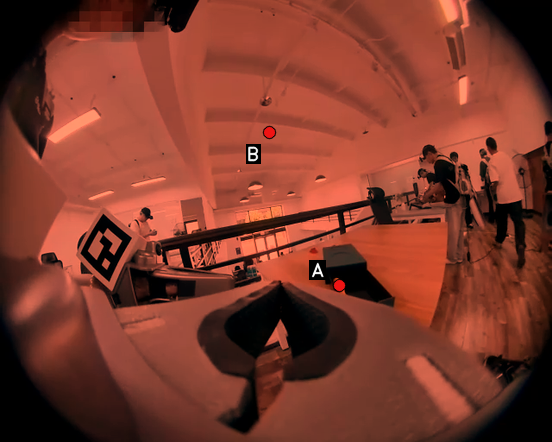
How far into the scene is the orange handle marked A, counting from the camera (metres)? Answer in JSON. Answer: {"value_m": 0.35}
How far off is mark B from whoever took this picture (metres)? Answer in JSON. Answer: {"value_m": 3.54}
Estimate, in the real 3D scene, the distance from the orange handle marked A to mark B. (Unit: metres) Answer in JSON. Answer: {"value_m": 4.28}
